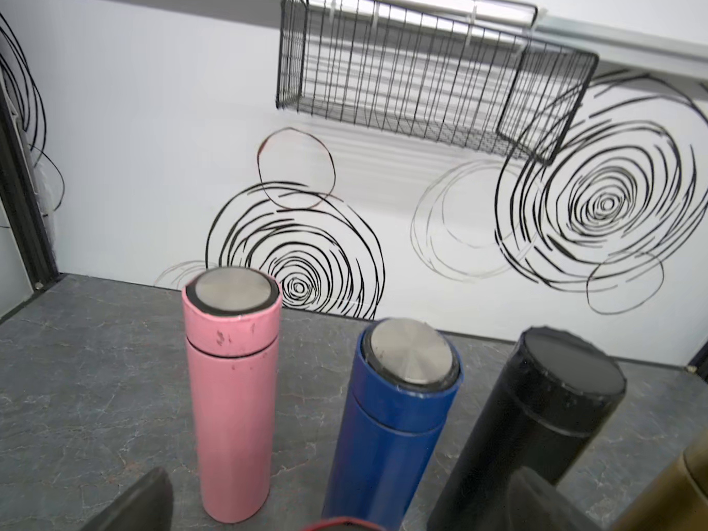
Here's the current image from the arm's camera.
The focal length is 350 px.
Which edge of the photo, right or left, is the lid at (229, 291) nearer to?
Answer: Left
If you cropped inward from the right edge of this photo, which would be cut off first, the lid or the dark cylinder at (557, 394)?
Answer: The dark cylinder
